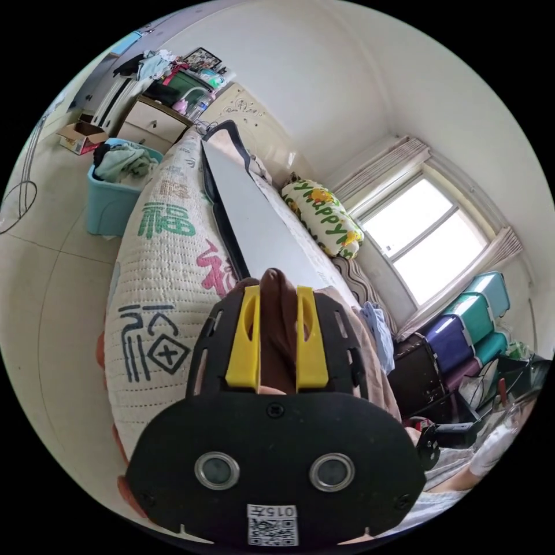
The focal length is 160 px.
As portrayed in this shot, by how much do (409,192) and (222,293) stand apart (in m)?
3.353

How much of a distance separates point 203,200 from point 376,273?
7.514 ft

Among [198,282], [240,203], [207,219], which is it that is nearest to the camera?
[198,282]

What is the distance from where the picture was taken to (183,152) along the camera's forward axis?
50.1 centimetres

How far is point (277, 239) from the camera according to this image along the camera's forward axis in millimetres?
587

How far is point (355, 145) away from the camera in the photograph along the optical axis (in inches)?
83.76

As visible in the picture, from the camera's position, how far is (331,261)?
195.3cm

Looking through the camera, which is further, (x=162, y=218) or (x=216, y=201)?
(x=216, y=201)

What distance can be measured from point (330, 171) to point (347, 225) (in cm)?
158.3

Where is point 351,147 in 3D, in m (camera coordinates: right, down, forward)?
(1.305, -2.450, 2.139)

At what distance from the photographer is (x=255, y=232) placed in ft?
1.507

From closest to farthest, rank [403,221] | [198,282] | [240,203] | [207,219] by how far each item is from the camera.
[198,282] → [207,219] → [240,203] → [403,221]

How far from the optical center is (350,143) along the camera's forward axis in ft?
6.811

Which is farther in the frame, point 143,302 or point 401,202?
point 401,202

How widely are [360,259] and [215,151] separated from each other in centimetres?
217.0

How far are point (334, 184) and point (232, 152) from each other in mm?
1966

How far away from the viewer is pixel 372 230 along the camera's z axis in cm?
235.1

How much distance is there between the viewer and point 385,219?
7.349 ft

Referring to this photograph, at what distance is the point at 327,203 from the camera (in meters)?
1.813

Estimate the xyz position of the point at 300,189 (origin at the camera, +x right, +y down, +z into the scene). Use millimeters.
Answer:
(273, -1192, 1860)

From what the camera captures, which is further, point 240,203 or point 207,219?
point 240,203

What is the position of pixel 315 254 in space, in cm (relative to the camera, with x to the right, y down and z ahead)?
(26.3, -20.8, 116.1)

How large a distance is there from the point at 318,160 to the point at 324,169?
24.5 centimetres
